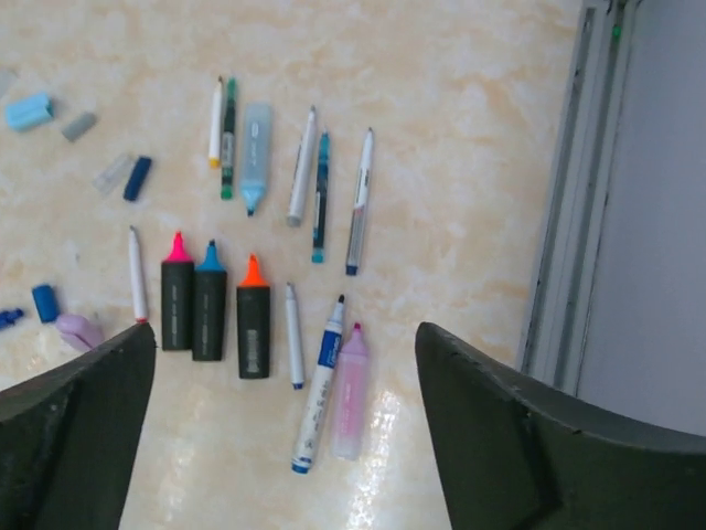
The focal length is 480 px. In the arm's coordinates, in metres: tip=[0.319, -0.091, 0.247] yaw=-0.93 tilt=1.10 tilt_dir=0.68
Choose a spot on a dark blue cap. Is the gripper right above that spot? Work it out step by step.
Dark blue cap: pixel (43, 295)
Spot straight below the gripper: (308, 362)
Gap right in the image ≈ -0.223 m
Gap up in the image ≈ 0.053 m
Image right, in the arm's axes = (cos(yaw), sin(yaw)) = (cos(-0.93), sin(-0.93)) = (0.598, -0.802)
Image up, in the arm's axes = (-sin(yaw), cos(yaw)) = (0.802, 0.598)
Move = gap right × image right + gap up × image up = -0.223 × (0.598, -0.802) + 0.053 × (0.802, 0.598) = (-0.091, 0.211) m
New position = tip + move = (0.319, -0.091) + (-0.091, 0.211) = (0.228, 0.120) m
Distance to move = √((-0.091)² + 0.211²) = 0.230 m
Lined up (within 0.02 m)? 0.230 ≥ 0.02, so no
